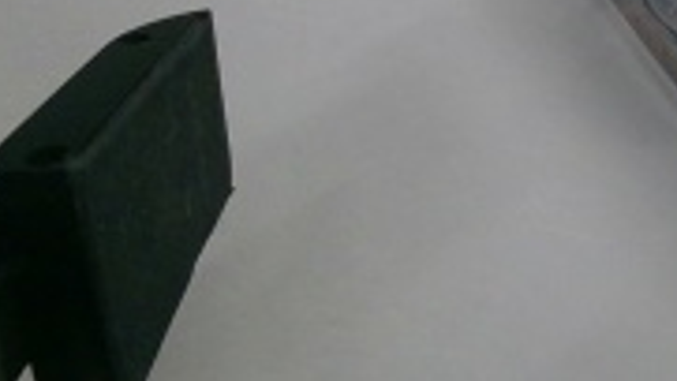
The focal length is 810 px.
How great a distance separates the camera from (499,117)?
0.176 m

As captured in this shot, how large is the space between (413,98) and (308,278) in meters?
0.047

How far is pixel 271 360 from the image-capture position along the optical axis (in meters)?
0.142

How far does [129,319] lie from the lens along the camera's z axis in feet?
0.271

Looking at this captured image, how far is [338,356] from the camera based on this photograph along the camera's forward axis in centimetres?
14.5

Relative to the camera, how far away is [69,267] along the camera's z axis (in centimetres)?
7.6

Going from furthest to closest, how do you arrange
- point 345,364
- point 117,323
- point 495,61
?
point 495,61 → point 345,364 → point 117,323

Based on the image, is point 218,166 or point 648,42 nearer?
point 218,166

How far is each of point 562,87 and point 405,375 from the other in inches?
3.10

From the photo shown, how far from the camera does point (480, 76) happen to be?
179 mm

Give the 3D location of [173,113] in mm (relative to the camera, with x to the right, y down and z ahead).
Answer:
(-18, -9, 91)

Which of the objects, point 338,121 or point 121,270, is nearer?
point 121,270

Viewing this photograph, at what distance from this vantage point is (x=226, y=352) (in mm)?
141

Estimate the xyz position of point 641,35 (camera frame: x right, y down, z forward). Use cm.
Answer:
(7.5, -3.8, 19.2)

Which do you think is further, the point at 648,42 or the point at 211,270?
the point at 648,42

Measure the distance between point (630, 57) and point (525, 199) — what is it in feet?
0.182

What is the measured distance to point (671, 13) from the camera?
179 mm

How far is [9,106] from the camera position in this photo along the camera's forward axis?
0.483 feet

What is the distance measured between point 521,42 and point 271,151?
0.225ft

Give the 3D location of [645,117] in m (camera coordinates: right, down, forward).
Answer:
(0.074, -0.017, 0.189)

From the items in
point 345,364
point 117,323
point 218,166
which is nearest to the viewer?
point 117,323

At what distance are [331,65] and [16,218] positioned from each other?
0.102 meters

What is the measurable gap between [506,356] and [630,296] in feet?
0.109
